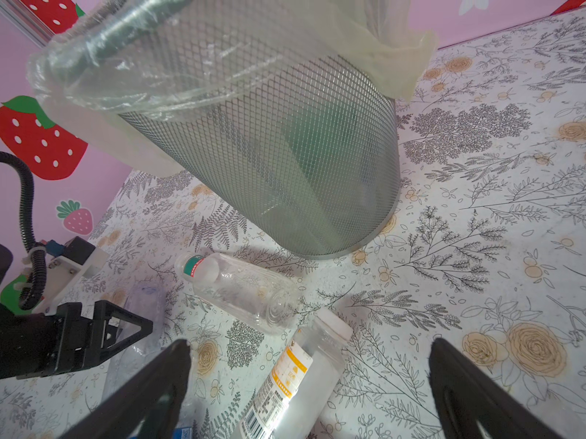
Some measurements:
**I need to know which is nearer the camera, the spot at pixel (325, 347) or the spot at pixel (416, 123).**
The spot at pixel (325, 347).

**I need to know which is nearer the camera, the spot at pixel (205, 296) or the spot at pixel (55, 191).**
The spot at pixel (205, 296).

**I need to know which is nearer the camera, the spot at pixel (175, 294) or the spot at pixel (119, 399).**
The spot at pixel (119, 399).

